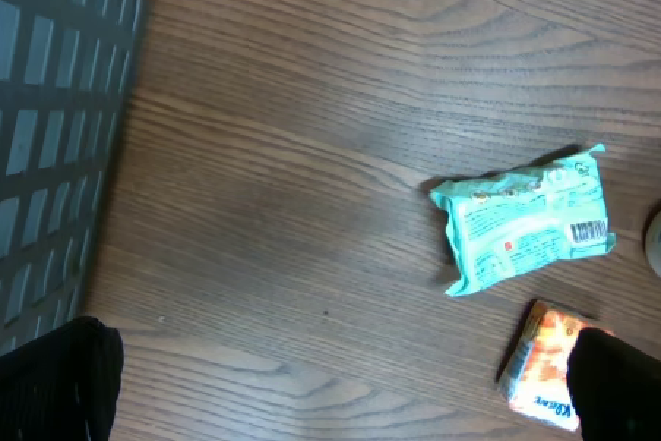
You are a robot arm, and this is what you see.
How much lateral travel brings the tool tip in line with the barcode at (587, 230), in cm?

Right 16.4 cm.

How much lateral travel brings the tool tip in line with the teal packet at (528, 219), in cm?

Right 12.1 cm.

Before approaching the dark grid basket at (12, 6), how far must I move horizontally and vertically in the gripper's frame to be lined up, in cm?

Left 11.2 cm, up 5.4 cm.

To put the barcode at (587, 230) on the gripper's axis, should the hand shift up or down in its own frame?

Down.

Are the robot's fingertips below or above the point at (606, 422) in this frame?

Above.

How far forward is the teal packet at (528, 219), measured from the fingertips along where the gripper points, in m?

0.198 m.

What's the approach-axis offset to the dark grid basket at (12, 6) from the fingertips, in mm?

98 mm.

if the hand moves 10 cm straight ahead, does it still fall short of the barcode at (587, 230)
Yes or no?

Yes.

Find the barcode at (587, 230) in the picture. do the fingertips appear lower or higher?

Lower.

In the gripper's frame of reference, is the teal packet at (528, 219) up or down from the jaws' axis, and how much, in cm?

Down 8.9 cm.

